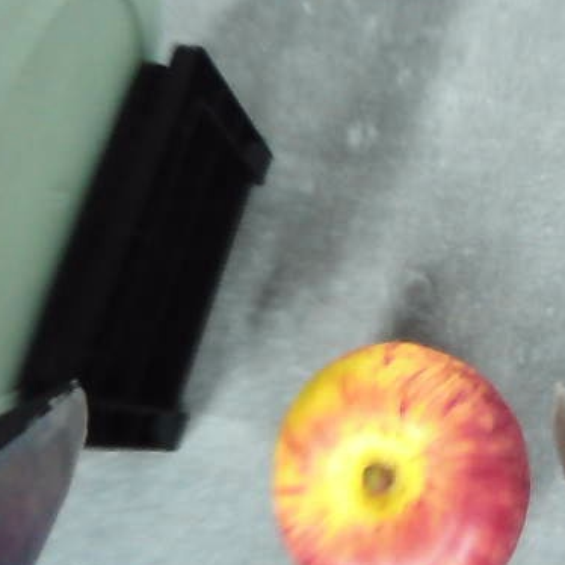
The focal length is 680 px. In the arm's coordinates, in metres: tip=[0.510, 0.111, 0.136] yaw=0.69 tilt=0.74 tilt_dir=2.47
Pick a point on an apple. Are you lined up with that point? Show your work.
Apple: pixel (402, 484)
Going straight down, the gripper lands at: (364, 429)
Offset right in the image ≈ 0.010 m
Offset up in the image ≈ -0.013 m
Image right, in the arm's axes = (cos(yaw), sin(yaw)) = (cos(0.69), sin(0.69)) = (0.771, 0.637)
Image up, in the arm's axes = (-sin(yaw), cos(yaw)) = (-0.637, 0.771)
Move = offset right × image right + offset up × image up = 0.010 × (0.771, 0.637) + (-0.013) × (-0.637, 0.771) = (0.016, -0.004) m
New position = tip + move = (0.510, 0.111) + (0.016, -0.004) = (0.526, 0.107) m
Distance to move = √(0.016² + (-0.004)²) = 0.016 m
Lined up (within 0.02 m)? 0.016 < 0.02, so yes
